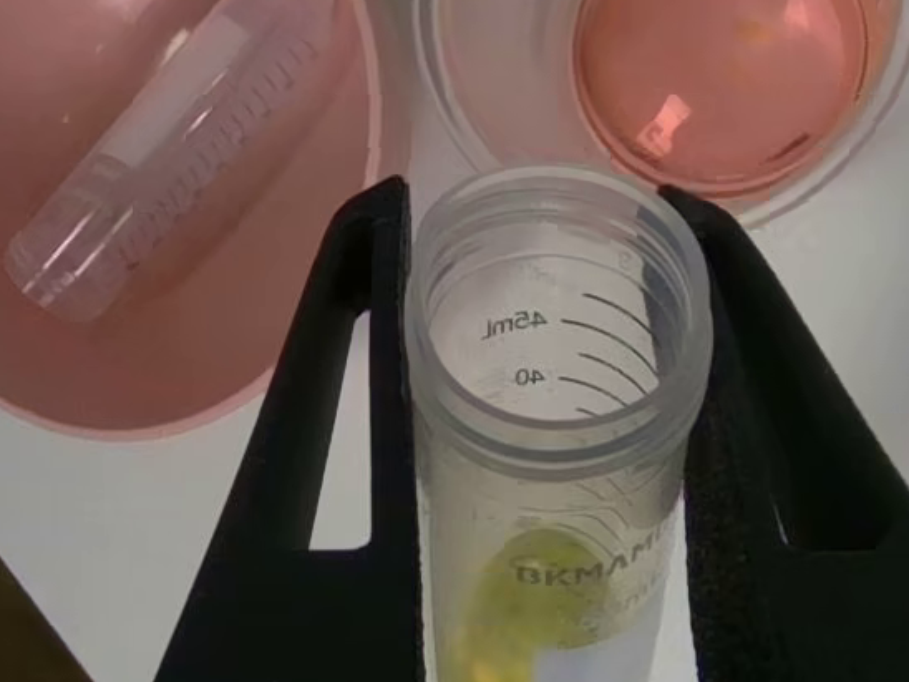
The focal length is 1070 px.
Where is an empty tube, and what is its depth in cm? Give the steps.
Pixel: (179, 135)
Edges: (138, 94), (227, 171)
Span in pixels = √((227 − 138)² + (171 − 94)²) = 118 px
Real span ≈ 3.1 cm
Distance = focal length × real span ÷ span in pixels = 1070 × 3.1 ÷ 118 = 28.1 cm
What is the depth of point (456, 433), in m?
0.100
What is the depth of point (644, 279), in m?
0.112
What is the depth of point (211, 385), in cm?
26.4
